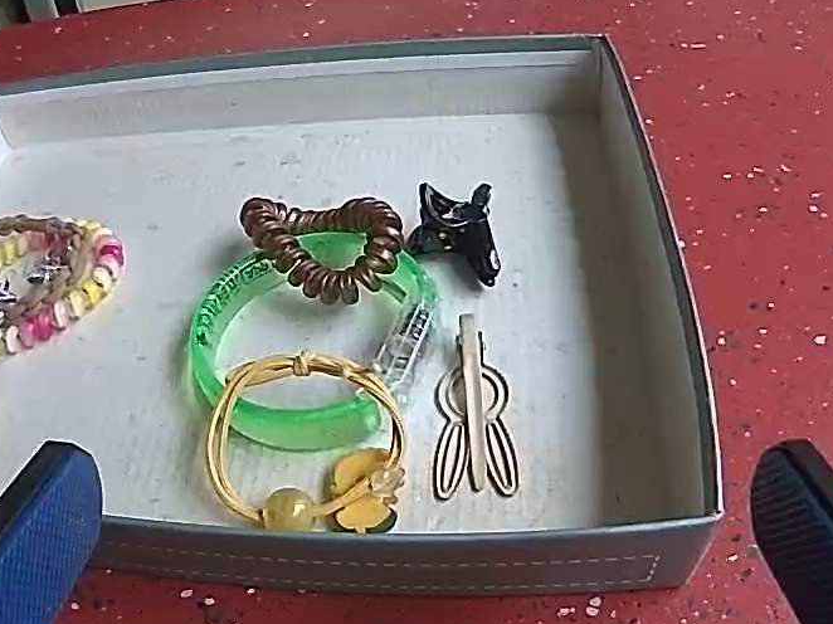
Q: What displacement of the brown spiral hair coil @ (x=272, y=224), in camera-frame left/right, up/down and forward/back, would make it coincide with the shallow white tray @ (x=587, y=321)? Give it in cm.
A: right by 9.6, then down by 2.9, then back by 0.7
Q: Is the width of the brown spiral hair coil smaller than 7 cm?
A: Yes
